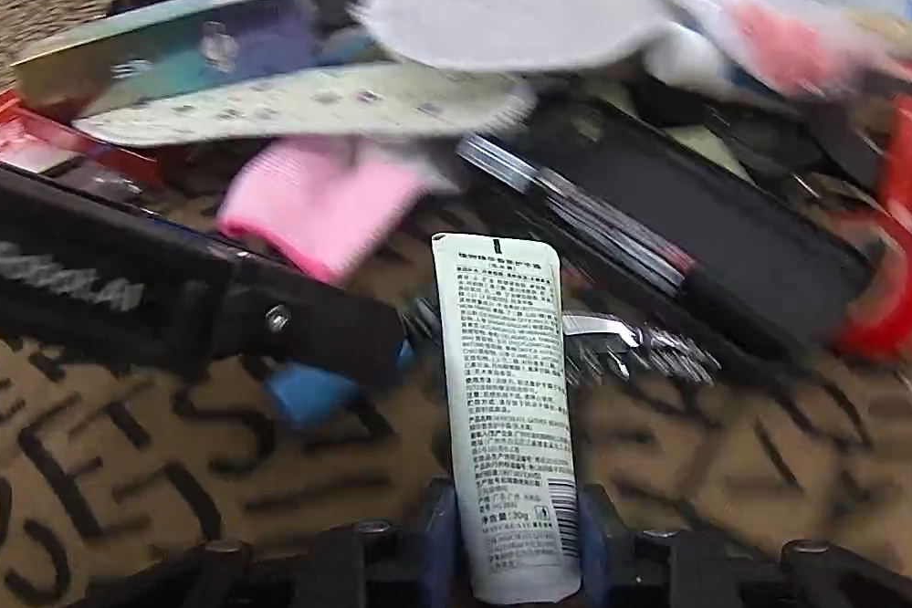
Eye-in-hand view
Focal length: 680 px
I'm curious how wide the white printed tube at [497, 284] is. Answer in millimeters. 24 millimeters
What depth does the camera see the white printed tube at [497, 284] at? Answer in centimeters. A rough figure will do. 15 centimeters
